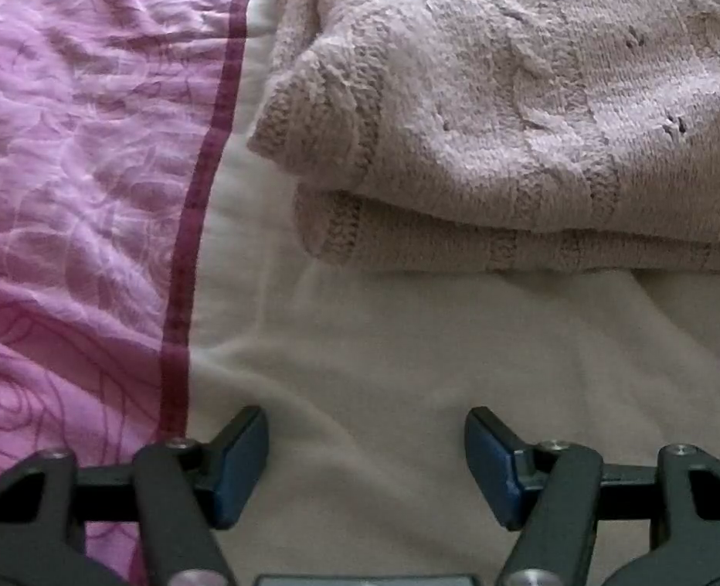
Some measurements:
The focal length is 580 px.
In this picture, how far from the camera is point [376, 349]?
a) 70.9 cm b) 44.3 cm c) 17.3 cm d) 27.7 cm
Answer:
c
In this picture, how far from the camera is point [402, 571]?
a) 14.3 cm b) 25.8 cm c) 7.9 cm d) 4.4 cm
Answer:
a
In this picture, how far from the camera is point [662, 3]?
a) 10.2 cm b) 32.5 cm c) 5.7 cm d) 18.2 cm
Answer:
d
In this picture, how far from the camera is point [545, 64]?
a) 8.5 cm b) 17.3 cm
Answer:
b
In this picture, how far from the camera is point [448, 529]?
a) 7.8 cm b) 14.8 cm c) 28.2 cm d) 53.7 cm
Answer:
b
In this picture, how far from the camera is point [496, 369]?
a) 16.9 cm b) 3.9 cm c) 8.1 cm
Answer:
a
